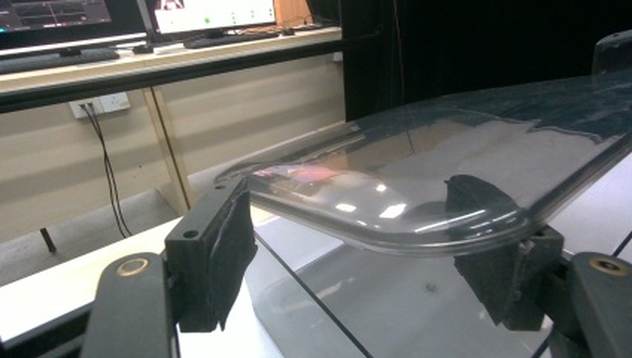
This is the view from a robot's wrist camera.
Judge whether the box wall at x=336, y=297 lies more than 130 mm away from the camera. Yes
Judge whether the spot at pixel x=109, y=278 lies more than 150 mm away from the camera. No
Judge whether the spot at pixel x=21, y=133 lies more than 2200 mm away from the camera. No
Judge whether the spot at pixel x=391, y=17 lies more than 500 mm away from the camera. Yes
